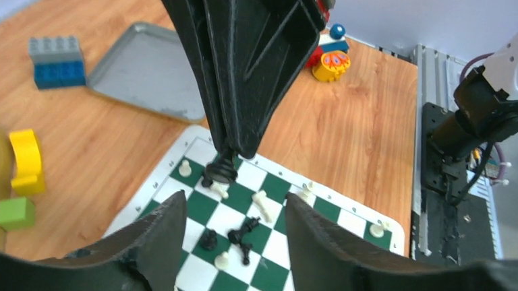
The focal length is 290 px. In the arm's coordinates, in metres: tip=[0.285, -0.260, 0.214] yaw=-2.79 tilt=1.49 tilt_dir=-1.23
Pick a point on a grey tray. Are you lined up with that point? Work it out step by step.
Grey tray: pixel (143, 74)
Spot straight below the gripper: (213, 284)
Error right in the picture ≈ -0.129 m
Error up in the picture ≈ 0.307 m
Picture right, in the arm's axes = (cos(yaw), sin(yaw)) = (cos(-2.79), sin(-2.79)) = (-0.939, -0.344)
Picture up, in the arm's axes = (-sin(yaw), cos(yaw)) = (0.344, -0.939)
Move = error right × picture right + error up × picture up = -0.129 × (-0.939, -0.344) + 0.307 × (0.344, -0.939) = (0.227, -0.244) m
Target = tip + move = (0.285, -0.260) + (0.227, -0.244) = (0.512, -0.504) m
Distance to move = √(0.227² + (-0.244)²) = 0.333 m
Lined up (within 0.02 m)? 0.333 ≥ 0.02, so no
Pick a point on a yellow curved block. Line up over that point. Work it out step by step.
Yellow curved block: pixel (27, 183)
Spot straight below the gripper: (213, 284)
Error right in the picture ≈ -0.208 m
Error up in the picture ≈ 0.088 m
Picture right, in the arm's axes = (cos(yaw), sin(yaw)) = (cos(-2.79), sin(-2.79)) = (-0.939, -0.344)
Picture up, in the arm's axes = (-sin(yaw), cos(yaw)) = (0.344, -0.939)
Move = error right × picture right + error up × picture up = -0.208 × (-0.939, -0.344) + 0.088 × (0.344, -0.939) = (0.226, -0.011) m
Target = tip + move = (0.285, -0.260) + (0.226, -0.011) = (0.511, -0.271) m
Distance to move = √(0.226² + (-0.011)²) = 0.226 m
Lined up before the move (within 0.02 m)? 0.226 ≥ 0.02, so no
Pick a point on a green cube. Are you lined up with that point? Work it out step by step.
Green cube: pixel (15, 209)
Spot straight below the gripper: (213, 284)
Error right in the picture ≈ -0.209 m
Error up in the picture ≈ 0.057 m
Picture right, in the arm's axes = (cos(yaw), sin(yaw)) = (cos(-2.79), sin(-2.79)) = (-0.939, -0.344)
Picture up, in the arm's axes = (-sin(yaw), cos(yaw)) = (0.344, -0.939)
Move = error right × picture right + error up × picture up = -0.209 × (-0.939, -0.344) + 0.057 × (0.344, -0.939) = (0.216, 0.018) m
Target = tip + move = (0.285, -0.260) + (0.216, 0.018) = (0.501, -0.242) m
Distance to move = √(0.216² + 0.018²) = 0.217 m
Lined up (within 0.02 m)? 0.217 ≥ 0.02, so no
